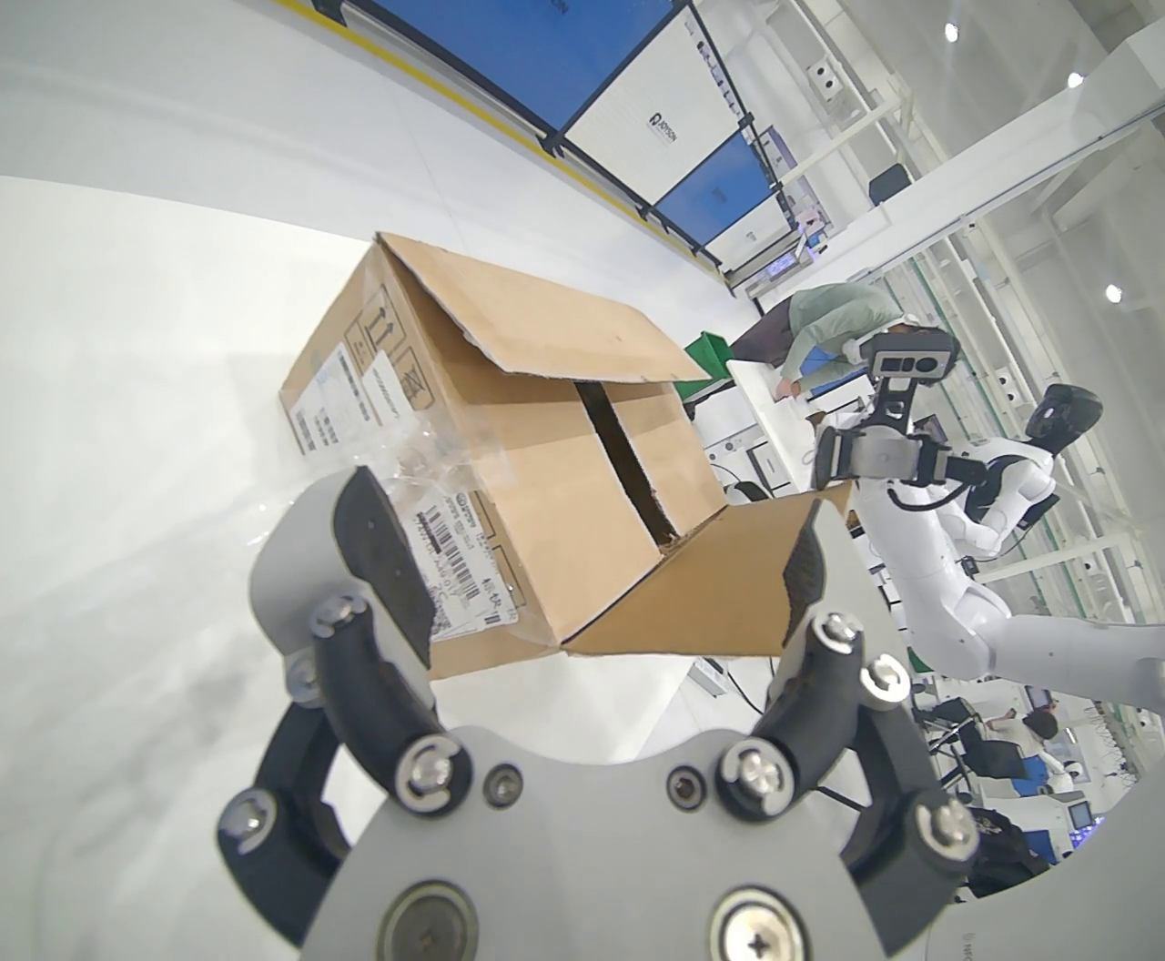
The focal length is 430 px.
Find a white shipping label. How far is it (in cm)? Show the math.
Location: (447, 539)
Edges: (441, 495), (476, 632)
Size in pixels = sqrt((476 - 441)**2 + (632 - 495)**2) = 141 px
Actual size ~ 7.6 cm
Depth = focal length * actual size / size in pixels = 430 * 7.6 / 141 = 23.2 cm
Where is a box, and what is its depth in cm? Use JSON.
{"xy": [592, 531], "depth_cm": 25.5}
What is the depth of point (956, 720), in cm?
367.3
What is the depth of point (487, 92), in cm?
224.4
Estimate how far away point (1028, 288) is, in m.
4.529
